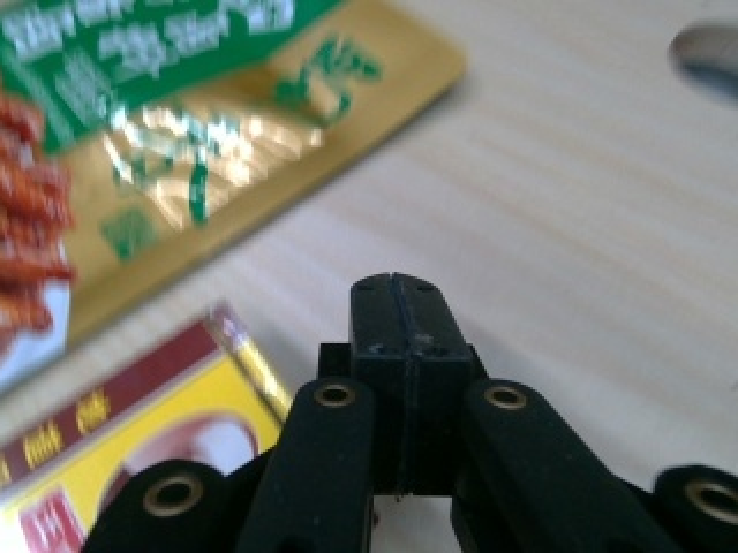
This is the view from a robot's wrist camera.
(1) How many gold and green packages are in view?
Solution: Just one.
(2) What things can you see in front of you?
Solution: I can see a gold and green food package and a yellow and maroon packet on a pale wood-grain surface, with my black gripper in front.
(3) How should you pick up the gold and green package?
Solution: Grip it gently by an edge so that you don't crush or tear it.
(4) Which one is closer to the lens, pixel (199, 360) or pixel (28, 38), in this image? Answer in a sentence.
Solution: For pixel (199, 360) versus pixel (28, 38), closer to the camera is pixel (199, 360).
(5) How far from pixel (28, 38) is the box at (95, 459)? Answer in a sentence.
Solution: A string stretched from the box at (95, 459) to pixel (28, 38) would measure 17.0 centimetres.
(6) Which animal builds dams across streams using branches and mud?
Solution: Beavers build dams from branches and mud.
